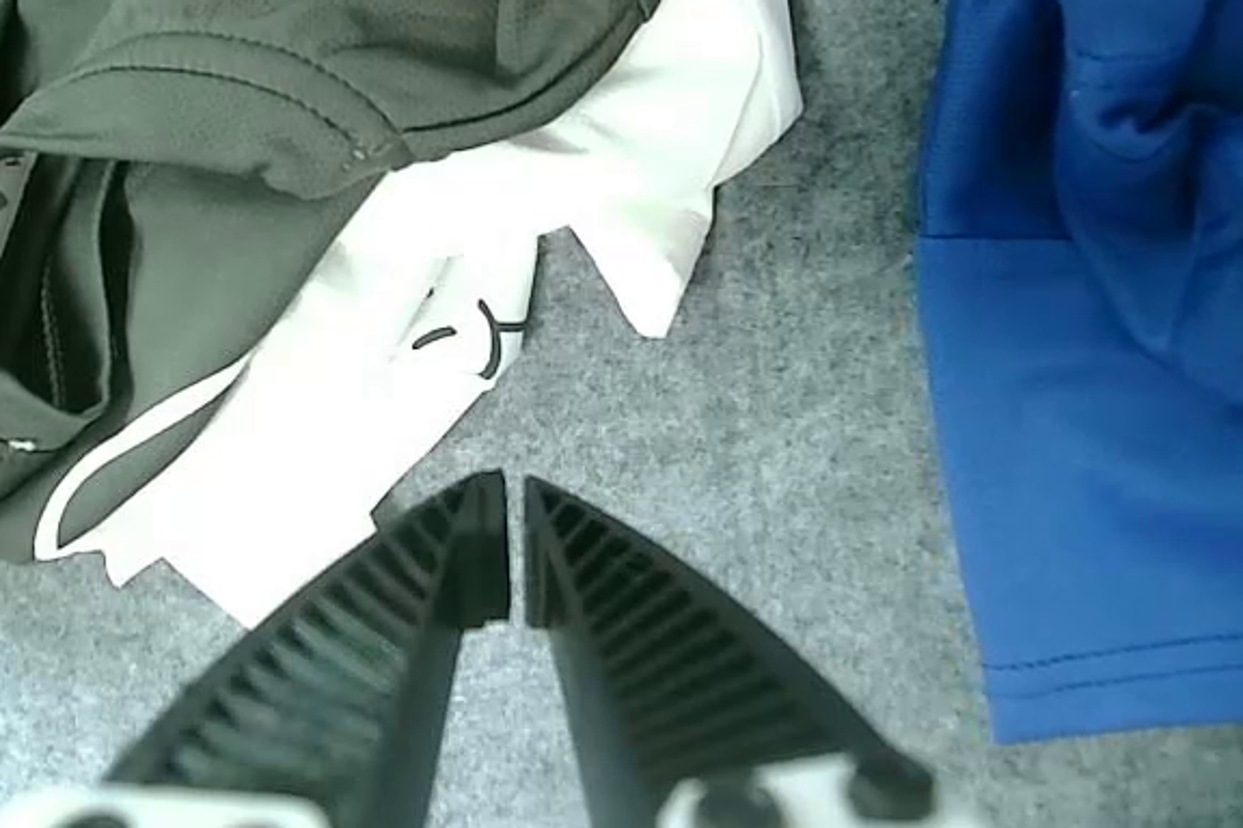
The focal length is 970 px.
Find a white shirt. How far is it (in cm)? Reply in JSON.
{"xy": [525, 225], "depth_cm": 18.2}
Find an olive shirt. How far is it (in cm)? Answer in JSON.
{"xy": [201, 31], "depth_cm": 17.1}
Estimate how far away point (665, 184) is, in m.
0.187
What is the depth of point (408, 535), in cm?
11.8
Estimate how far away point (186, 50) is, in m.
0.172
